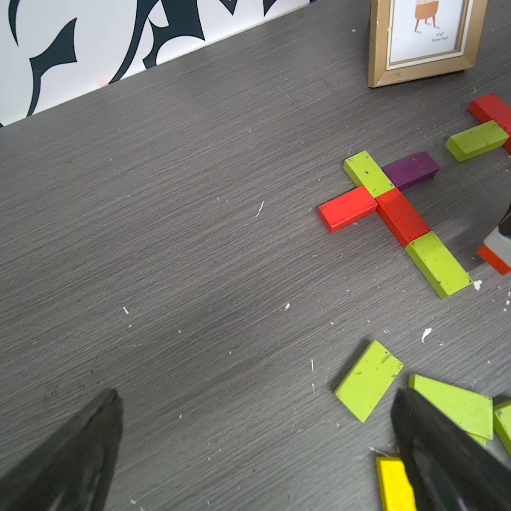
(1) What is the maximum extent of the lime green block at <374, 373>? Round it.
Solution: Roughly 0.06 m
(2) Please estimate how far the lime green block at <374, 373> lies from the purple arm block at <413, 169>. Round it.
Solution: Roughly 0.22 m
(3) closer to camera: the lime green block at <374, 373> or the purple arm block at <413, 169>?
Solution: The lime green block
